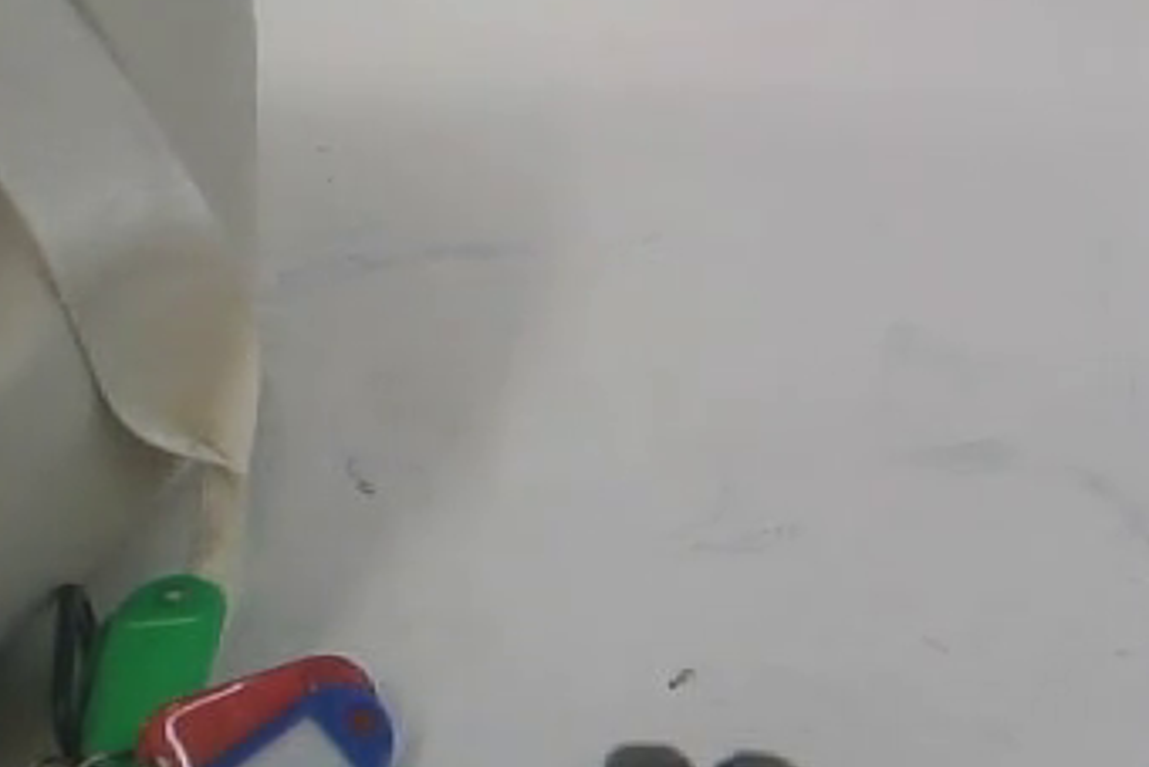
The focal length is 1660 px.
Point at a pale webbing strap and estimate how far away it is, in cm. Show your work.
Position in the image: (133, 244)
Edge pixels: (47, 267), (191, 178)
Apparent size = sqrt((191 - 47)**2 + (267 - 178)**2) = 169 px
Real size ~ 3.6 cm
Distance from the camera = focal length * real size / apparent size = 1660 * 3.6 / 169 = 35.4 cm
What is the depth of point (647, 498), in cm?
40.7
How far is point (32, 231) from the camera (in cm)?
32.7
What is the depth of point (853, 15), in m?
0.65
